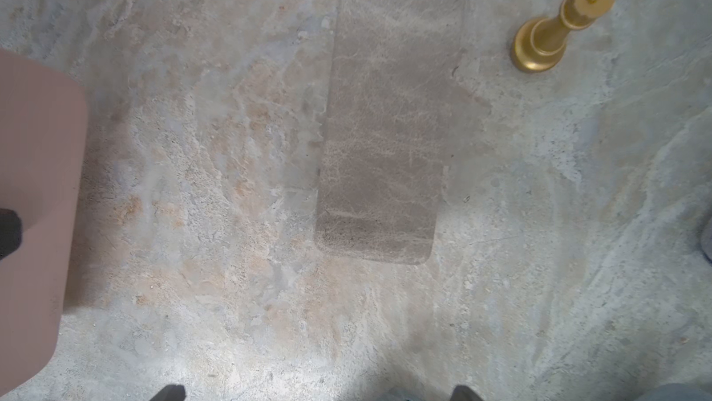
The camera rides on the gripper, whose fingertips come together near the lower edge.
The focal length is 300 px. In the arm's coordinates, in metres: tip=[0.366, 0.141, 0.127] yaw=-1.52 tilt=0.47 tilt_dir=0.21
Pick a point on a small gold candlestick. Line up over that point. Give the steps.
Small gold candlestick: pixel (542, 35)
Where the gripper would land: (330, 302)
Gap right in the image ≈ 0.121 m
Gap up in the image ≈ 0.150 m
Image right, in the arm's axes = (cos(yaw), sin(yaw)) = (cos(-1.52), sin(-1.52)) = (0.051, -0.999)
Image up, in the arm's axes = (-sin(yaw), cos(yaw)) = (0.999, 0.051)
Move = gap right * image right + gap up * image up = 0.121 * (0.051, -0.999) + 0.150 * (0.999, 0.051) = (0.156, -0.113) m
Goal = tip + move = (0.366, 0.141) + (0.156, -0.113) = (0.522, 0.028) m
Distance to move = sqrt(0.156^2 + (-0.113)^2) = 0.193 m
Lined up already (within 0.02 m)? 0.193 >= 0.02, so no
